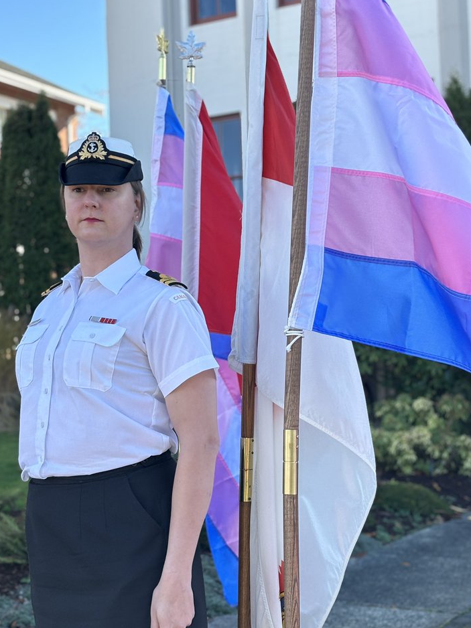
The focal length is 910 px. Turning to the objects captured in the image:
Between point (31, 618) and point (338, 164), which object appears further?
point (31, 618)

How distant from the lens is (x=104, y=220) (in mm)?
2364

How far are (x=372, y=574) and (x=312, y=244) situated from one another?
141 inches

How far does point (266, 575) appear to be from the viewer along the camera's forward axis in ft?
9.78

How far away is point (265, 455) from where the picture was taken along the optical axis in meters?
3.02

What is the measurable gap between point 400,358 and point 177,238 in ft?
19.5

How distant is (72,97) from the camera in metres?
27.4

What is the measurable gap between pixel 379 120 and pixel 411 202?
269mm

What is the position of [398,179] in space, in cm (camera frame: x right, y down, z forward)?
(50, -41, 276)

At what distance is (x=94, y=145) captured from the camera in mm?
2387

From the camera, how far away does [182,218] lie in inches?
151

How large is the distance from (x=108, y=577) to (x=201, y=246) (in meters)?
1.70

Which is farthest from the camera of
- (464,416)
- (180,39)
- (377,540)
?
(180,39)

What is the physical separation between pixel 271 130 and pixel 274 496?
125 centimetres

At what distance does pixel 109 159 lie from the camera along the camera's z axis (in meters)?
2.38

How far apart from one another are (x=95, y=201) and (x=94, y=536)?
844 mm

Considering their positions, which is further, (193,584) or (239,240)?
(239,240)

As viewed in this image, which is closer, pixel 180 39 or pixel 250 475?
pixel 250 475

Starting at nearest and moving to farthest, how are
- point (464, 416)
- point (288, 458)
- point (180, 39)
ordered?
point (288, 458), point (464, 416), point (180, 39)

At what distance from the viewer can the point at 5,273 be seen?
13.3 meters

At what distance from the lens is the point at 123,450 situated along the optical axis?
2209 millimetres

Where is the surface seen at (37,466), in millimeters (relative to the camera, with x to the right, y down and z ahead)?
(-489, 377, 2260)

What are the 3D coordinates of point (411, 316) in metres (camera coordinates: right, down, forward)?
(0.52, 0.01, 2.70)
